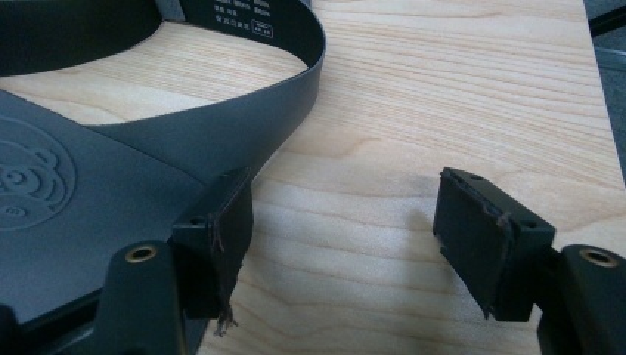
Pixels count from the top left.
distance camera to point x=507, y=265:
6 cm
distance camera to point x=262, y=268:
10 cm
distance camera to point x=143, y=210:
8 cm
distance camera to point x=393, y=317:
10 cm
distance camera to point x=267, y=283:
10 cm
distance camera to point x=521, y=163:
12 cm
